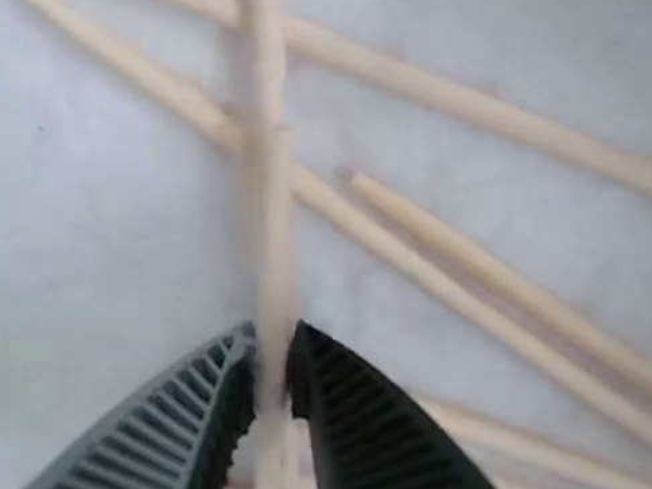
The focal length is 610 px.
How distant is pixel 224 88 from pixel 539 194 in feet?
0.23

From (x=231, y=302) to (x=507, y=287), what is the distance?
61 mm

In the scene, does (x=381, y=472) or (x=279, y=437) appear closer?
(x=381, y=472)

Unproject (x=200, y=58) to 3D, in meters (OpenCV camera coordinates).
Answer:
(-0.025, -0.037, 0.121)

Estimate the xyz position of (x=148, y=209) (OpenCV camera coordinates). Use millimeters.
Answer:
(-38, -8, 129)

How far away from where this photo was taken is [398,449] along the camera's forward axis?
10.0 centimetres

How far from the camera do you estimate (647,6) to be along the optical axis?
119 mm

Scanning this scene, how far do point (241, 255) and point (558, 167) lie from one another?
2.70 inches

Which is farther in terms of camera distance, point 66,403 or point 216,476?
point 66,403

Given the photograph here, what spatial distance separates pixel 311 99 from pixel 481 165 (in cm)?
3.7

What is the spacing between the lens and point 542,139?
12.6cm

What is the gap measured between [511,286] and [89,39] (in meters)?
0.10

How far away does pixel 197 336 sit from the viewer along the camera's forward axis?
5.54 inches

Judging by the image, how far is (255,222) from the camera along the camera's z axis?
0.435 feet

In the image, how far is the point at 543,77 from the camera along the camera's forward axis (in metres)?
0.12

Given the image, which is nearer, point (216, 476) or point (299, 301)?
point (216, 476)

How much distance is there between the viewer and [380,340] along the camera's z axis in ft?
0.46

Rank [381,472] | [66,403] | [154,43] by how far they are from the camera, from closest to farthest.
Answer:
1. [381,472]
2. [154,43]
3. [66,403]

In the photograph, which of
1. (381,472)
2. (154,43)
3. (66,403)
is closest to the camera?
(381,472)

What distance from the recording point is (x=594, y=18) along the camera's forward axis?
119 millimetres

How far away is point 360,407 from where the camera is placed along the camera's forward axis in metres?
0.11

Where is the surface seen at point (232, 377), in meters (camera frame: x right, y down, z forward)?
(-0.018, 0.026, 0.119)
